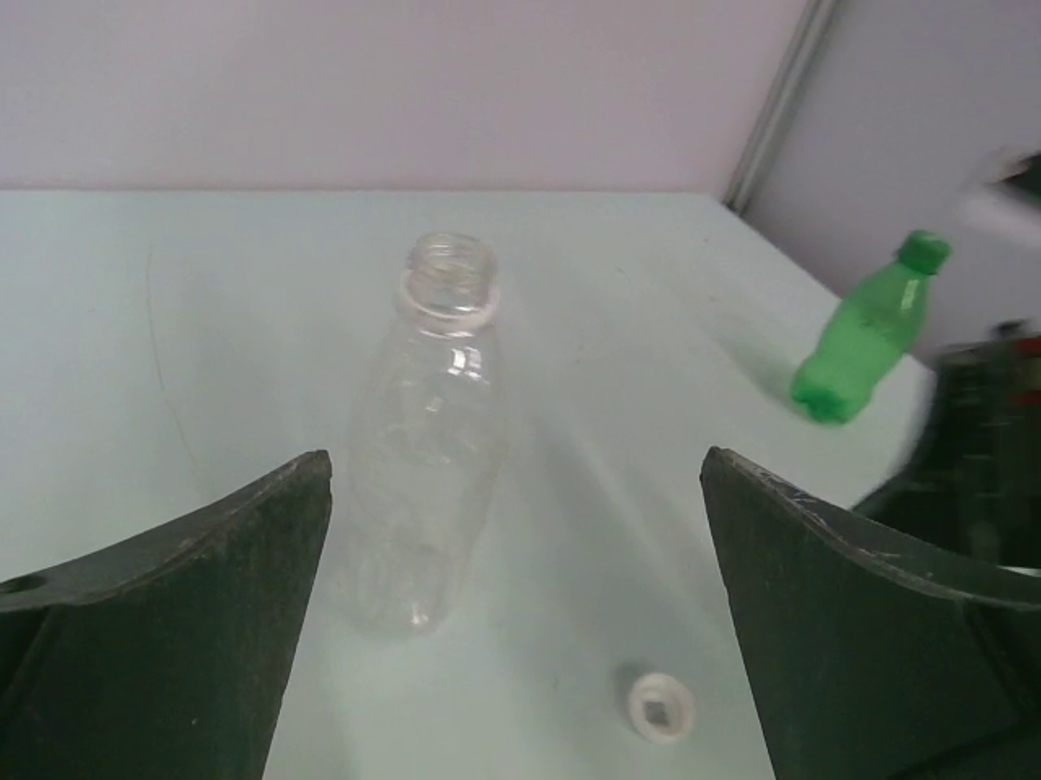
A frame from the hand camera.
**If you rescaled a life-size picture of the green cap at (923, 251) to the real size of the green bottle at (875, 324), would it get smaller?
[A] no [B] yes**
A

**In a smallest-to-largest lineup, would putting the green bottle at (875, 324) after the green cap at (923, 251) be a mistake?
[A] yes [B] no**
B

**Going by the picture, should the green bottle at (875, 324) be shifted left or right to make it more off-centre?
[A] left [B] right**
B

